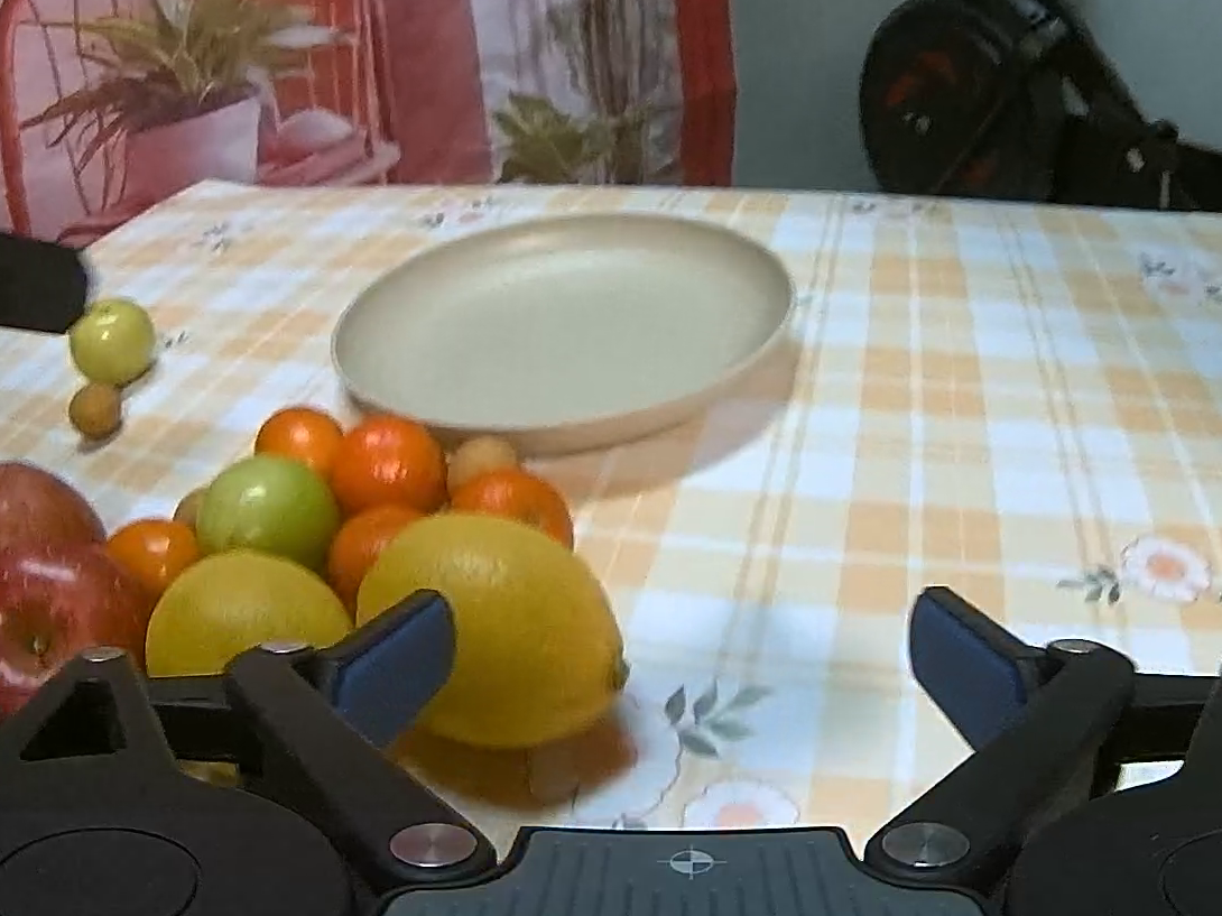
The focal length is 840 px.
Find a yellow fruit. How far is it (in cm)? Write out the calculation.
Position in the image: (536, 665)
Endpoints: (430, 517), (557, 738)
Span in pixels = √((557 - 430)² + (738 - 517)²) = 255 px
Actual span ≈ 5.8 cm
Depth = focal length × actual span / span in pixels = 840 × 5.8 / 255 = 19.1 cm
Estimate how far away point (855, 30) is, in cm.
152.7
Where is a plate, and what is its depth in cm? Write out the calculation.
Position in the image: (561, 335)
Endpoints: (340, 373), (793, 294)
Span in pixels = √((793 - 340)² + (373 - 294)²) = 460 px
Actual span ≈ 19.1 cm
Depth = focal length × actual span / span in pixels = 840 × 19.1 / 460 = 34.9 cm
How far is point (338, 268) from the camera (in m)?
0.468
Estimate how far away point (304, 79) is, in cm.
74.5
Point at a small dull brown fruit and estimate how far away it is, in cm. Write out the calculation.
Position in the image: (485, 452)
Endpoints: (447, 472), (510, 445)
Span in pixels = √((510 - 447)² + (472 - 445)²) = 69 px
Actual span ≈ 2.2 cm
Depth = focal length × actual span / span in pixels = 840 × 2.2 / 69 = 26.8 cm
